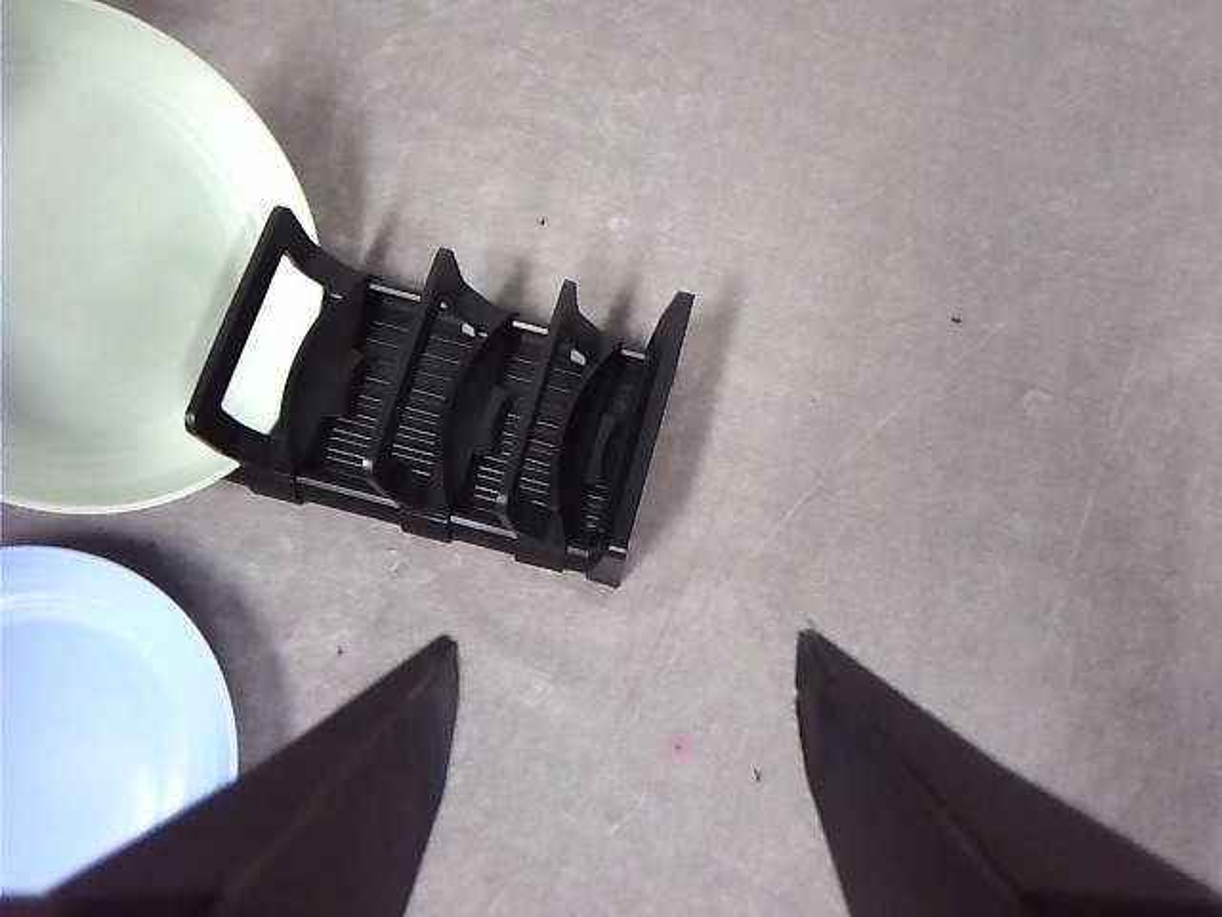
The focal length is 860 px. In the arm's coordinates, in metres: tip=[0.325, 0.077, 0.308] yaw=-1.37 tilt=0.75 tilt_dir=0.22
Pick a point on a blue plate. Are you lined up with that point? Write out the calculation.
Blue plate: pixel (117, 711)
Going straight down, the gripper lands at: (630, 754)
Offset right in the image ≈ -0.220 m
Offset up in the image ≈ 0.014 m
Image right, in the arm's axes = (cos(yaw), sin(yaw)) = (cos(-1.37), sin(-1.37)) = (0.199, -0.980)
Image up, in the arm's axes = (-sin(yaw), cos(yaw)) = (0.980, 0.199)
Move = offset right × image right + offset up × image up = -0.220 × (0.199, -0.980) + 0.014 × (0.980, 0.199) = (-0.030, 0.218) m
New position = tip + move = (0.325, 0.077) + (-0.030, 0.218) = (0.295, 0.295) m
Length of the move = √((-0.030)² + 0.218²) = 0.220 m
Lined up (within 0.02 m)? 0.220 ≥ 0.02, so no
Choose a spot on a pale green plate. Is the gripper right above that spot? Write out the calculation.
Pale green plate: pixel (146, 176)
Going straight down, the gripper lands at: (630, 754)
Offset right in the image ≈ -0.214 m
Offset up in the image ≈ 0.232 m
Image right, in the arm's axes = (cos(yaw), sin(yaw)) = (cos(-1.37), sin(-1.37)) = (0.199, -0.980)
Image up, in the arm's axes = (-sin(yaw), cos(yaw)) = (0.980, 0.199)
Move = offset right × image right + offset up × image up = -0.214 × (0.199, -0.980) + 0.232 × (0.980, 0.199) = (0.185, 0.256) m
New position = tip + move = (0.325, 0.077) + (0.185, 0.256) = (0.510, 0.333) m
Length of the move = √(0.185² + 0.256²) = 0.316 m
Lined up (within 0.02 m)? 0.316 ≥ 0.02, so no
